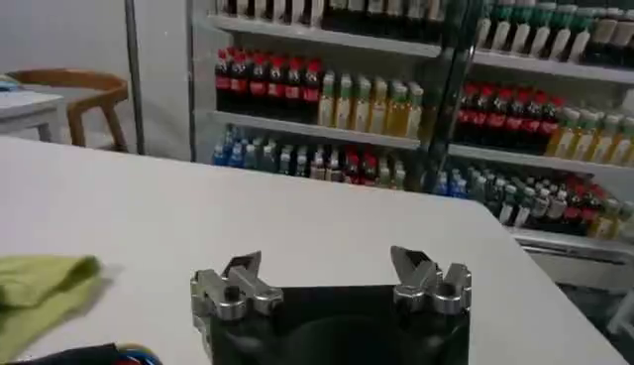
The point at (557,33) vs the point at (140,283): is the first one nearer the camera?
A. No B. Yes
Answer: A
Tell me how far into the scene the point at (381,124) sits, measured from the camera.
A. 1.35 m B. 2.04 m
Answer: A
How far from the camera would you say the point at (384,246) is?
A. 0.11 m B. 0.48 m C. 0.23 m
Answer: B
From this vantage point, how far off is the point at (490,166)?
A. 1.54 m B. 3.26 m
Answer: A
Quick one: how much further out is the point at (512,31) than the point at (64,256)?
A. 0.26 m B. 1.54 m C. 0.85 m D. 0.47 m
Answer: C
how far is it the point at (512,31) to the point at (490,166)
A. 0.41 m B. 0.83 m C. 0.58 m D. 0.29 m
Answer: C
